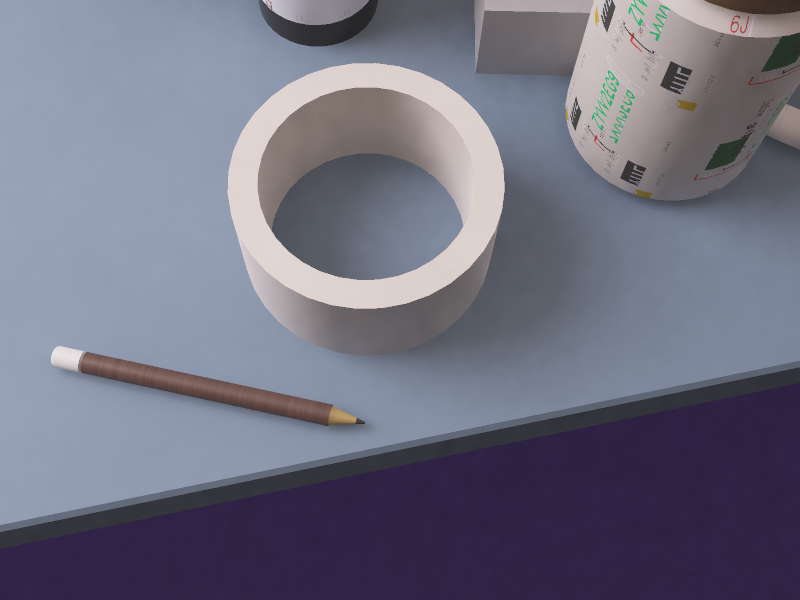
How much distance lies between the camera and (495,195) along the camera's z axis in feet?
1.224

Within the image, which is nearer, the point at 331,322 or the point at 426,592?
the point at 331,322

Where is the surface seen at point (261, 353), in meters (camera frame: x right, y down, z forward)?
(-0.052, 0.020, 0.401)

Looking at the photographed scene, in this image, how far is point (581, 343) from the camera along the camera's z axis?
0.404m

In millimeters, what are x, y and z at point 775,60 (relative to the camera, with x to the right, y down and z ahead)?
(117, -75, 335)

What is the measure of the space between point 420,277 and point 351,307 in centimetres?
2.6

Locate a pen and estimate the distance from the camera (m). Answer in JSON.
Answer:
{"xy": [200, 387], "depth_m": 0.387}

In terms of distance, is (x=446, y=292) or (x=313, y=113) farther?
(x=313, y=113)

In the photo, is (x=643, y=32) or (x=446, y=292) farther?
(x=446, y=292)

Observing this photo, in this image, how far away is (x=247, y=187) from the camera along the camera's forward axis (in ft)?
1.222

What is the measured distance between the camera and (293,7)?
16.90 inches

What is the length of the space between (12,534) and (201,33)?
216 mm

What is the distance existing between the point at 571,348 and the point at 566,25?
0.126 meters

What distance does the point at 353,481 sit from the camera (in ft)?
3.532

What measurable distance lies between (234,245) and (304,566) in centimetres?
68.8

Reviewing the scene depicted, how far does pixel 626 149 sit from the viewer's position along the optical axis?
1.306 ft

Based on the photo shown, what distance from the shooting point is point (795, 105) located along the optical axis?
0.445 metres

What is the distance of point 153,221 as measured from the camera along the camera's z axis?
420 millimetres
